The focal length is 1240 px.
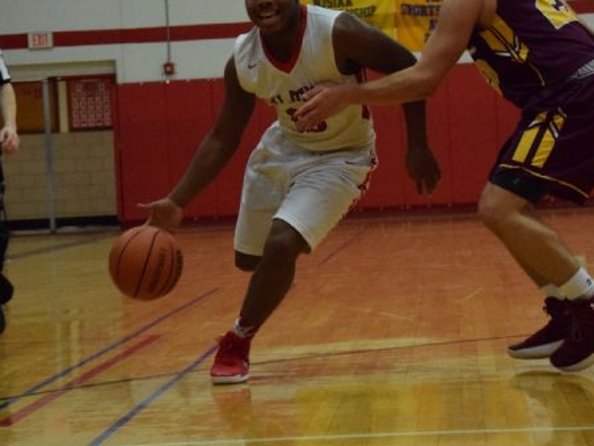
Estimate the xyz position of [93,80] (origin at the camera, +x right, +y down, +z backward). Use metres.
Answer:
(-3.00, -2.10, -18.16)

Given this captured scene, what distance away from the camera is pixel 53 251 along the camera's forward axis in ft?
45.9

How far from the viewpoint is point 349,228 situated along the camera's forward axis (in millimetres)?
15149

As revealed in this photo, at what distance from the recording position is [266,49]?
4.78 meters

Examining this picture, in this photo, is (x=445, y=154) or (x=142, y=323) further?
(x=445, y=154)

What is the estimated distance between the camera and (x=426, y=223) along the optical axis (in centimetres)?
1523

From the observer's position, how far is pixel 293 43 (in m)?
4.73

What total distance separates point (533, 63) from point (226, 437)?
1.70 meters

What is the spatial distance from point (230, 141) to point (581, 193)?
1469 mm

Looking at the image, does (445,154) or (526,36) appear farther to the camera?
(445,154)

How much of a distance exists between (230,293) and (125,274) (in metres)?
3.40

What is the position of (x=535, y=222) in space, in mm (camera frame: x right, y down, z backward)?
(836, -3, -4346)

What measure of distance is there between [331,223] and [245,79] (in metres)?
0.67

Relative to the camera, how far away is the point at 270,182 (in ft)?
16.2

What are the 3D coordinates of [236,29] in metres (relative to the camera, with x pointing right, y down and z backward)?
(-0.86, -2.75, -17.48)

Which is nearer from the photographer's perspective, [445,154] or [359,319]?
[359,319]

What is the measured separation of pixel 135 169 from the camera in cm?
1749

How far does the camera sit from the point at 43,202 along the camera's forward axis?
18156 mm

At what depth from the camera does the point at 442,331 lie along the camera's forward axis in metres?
5.83

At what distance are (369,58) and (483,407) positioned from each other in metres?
1.45

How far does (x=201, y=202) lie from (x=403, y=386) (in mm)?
13054

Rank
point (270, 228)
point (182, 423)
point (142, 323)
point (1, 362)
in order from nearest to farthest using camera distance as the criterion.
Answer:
point (182, 423), point (270, 228), point (1, 362), point (142, 323)

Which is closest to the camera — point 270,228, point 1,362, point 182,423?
point 182,423
